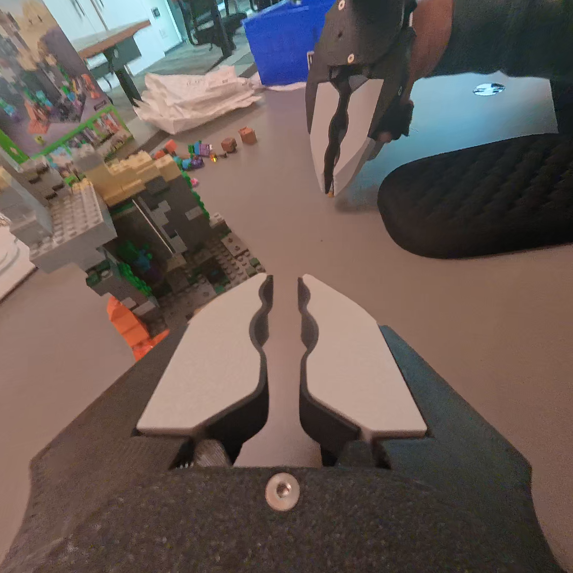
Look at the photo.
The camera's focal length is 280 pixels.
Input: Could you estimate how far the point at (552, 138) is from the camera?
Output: Roughly 256 mm.
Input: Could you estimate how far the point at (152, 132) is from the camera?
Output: Roughly 577 mm.
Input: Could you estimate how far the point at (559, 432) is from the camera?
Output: Roughly 138 mm.
